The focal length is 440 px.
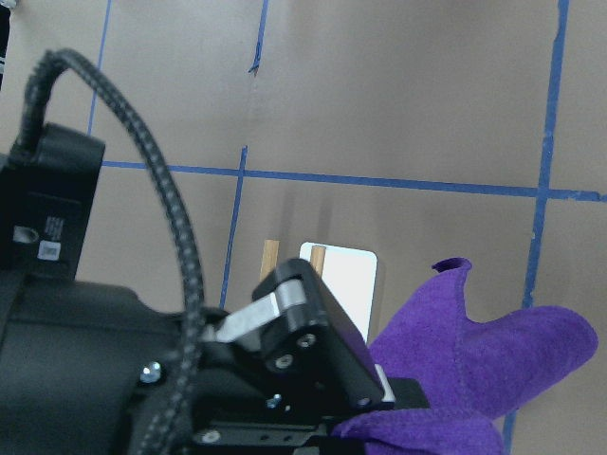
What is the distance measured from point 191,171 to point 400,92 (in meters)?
0.362

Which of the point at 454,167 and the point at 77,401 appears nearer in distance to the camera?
the point at 77,401

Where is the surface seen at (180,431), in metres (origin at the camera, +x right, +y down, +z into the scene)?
(-0.036, 0.060, 0.127)

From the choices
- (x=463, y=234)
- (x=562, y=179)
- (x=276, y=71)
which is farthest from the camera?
(x=276, y=71)

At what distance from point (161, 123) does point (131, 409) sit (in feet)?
2.379

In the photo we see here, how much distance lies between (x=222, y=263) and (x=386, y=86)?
1.139 ft

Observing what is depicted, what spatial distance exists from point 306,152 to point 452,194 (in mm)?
209

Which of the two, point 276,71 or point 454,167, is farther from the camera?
point 276,71

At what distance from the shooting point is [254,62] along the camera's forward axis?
0.670 meters

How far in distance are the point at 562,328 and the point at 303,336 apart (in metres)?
0.303

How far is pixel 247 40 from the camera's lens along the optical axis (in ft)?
2.238

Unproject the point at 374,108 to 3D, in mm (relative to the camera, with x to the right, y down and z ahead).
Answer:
(89, -150, 560)

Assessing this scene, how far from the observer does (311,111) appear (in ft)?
1.997

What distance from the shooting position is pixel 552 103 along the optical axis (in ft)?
1.493

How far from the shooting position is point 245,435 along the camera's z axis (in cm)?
13.6

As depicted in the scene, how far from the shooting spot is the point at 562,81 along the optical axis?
452 millimetres

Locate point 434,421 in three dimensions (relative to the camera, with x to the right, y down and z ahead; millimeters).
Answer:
(47, 70, 157)

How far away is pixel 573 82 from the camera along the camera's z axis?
446mm

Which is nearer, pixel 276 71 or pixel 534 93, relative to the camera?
pixel 534 93

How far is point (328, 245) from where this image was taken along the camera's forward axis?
1.892ft

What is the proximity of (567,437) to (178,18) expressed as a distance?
2.689ft

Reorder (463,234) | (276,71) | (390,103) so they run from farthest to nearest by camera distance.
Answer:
(276,71) > (390,103) > (463,234)

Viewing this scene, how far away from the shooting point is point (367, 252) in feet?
1.783
